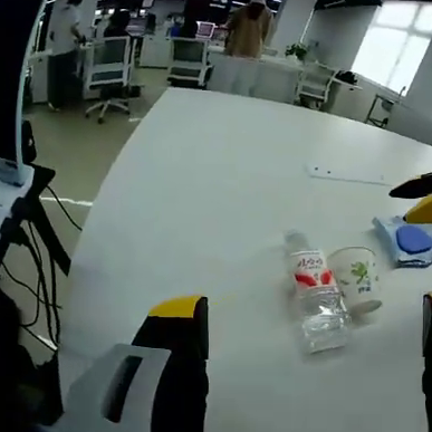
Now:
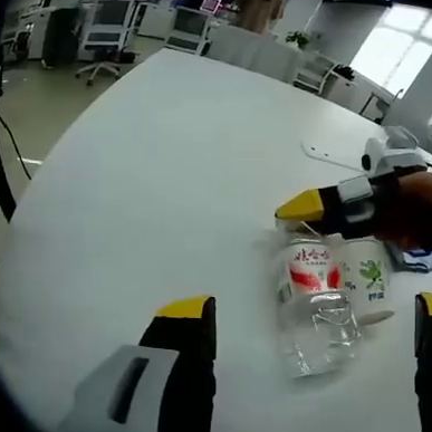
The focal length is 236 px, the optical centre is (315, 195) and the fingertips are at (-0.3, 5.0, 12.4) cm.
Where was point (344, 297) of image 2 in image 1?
[341, 291]
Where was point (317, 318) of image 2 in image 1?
[321, 308]
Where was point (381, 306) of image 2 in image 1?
[368, 297]
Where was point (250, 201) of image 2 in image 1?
[264, 223]
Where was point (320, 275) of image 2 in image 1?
[315, 275]
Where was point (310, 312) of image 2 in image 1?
[312, 303]
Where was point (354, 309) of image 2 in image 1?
[346, 300]
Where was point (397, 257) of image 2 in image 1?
[394, 256]
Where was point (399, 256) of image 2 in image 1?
[395, 255]
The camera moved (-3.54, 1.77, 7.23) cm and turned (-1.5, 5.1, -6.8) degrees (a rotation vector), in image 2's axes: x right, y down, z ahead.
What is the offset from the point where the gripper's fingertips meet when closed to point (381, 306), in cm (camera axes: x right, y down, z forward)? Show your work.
In image 1: (368, 297)
Lens distortion: large, but it mostly cancels out here
With the camera's turn undone = (368, 297) rotated by (1.5, -5.1, 6.8) degrees = (334, 293)
Parallax in x = 334 - 381 = -47 px
Pixels from centre = 334 - 315 = 19 px
Depth = (focal length * move right - pixels from centre * move ahead) / parallax = (236 * (-3.54) - 19 * 7.23) / (-47) = (-835.44 - 137.37) / (-47) = -972.81 / (-47) = 20.7 cm
Right of the camera: about 6.4 cm
Down from the camera: about 10.9 cm
Offset = (right, down, depth) - fingertips = (6.4, 10.9, 20.7) - (-0.3, 5.0, 12.4) = (6.7, 5.9, 8.3) cm
Is that point where the fingertips would close? no
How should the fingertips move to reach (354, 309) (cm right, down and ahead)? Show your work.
In image 1: (346, 300)
Lens distortion: large, but it mostly cancels out here
With the camera's turn undone = (346, 300) rotated by (1.5, -5.1, 6.8) degrees = (313, 294)
Parallax in x = 313 - 354 = -41 px
Pixels from centre = 313 - 315 = -2 px
Depth = (focal length * move right - pixels from centre * move ahead) / parallax = (236 * (-3.54) - (-2) * 7.23) / (-41) = (-835.44 - (-14.46)) / (-41) = -820.98 / (-41) = 20.0 cm
Right of the camera: about 3.6 cm
Down from the camera: about 10.7 cm
Offset = (right, down, depth) - fingertips = (3.6, 10.7, 20.0) - (-0.3, 5.0, 12.4) = (3.9, 5.7, 7.6) cm
Is that point where the fingertips would close? no
